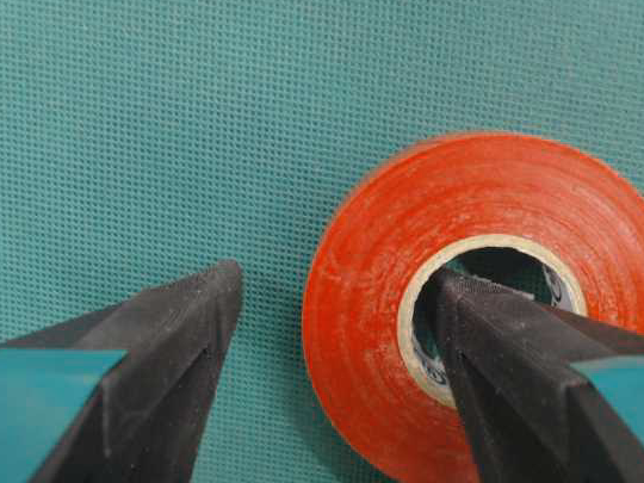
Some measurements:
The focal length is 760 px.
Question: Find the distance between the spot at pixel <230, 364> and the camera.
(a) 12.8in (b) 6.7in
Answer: b

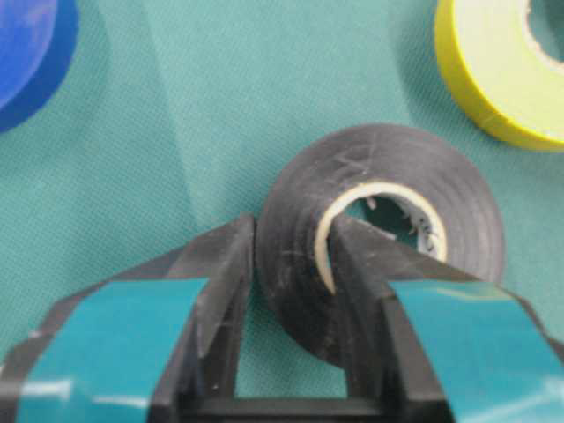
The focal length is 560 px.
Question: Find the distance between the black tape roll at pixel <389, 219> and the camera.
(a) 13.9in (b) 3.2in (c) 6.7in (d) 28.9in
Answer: c

